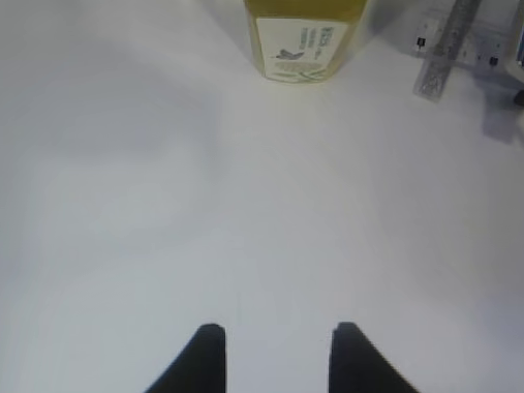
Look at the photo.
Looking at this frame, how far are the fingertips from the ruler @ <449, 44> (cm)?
About 30.5 cm
